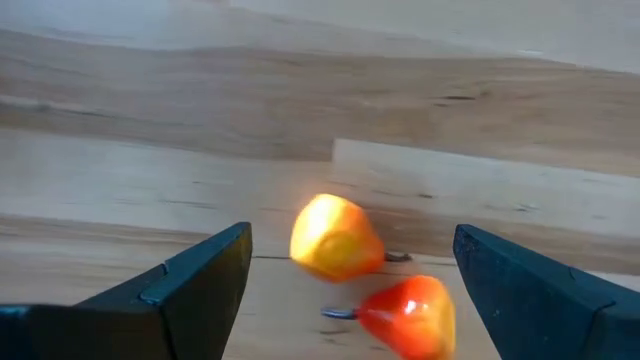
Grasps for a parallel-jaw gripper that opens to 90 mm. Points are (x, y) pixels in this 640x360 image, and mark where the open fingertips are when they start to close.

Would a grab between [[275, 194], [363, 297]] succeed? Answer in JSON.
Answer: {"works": true}

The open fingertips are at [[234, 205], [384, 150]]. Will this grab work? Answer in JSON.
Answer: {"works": false, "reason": "slips"}

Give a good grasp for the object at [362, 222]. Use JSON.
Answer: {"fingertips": [[268, 263], [394, 207]]}

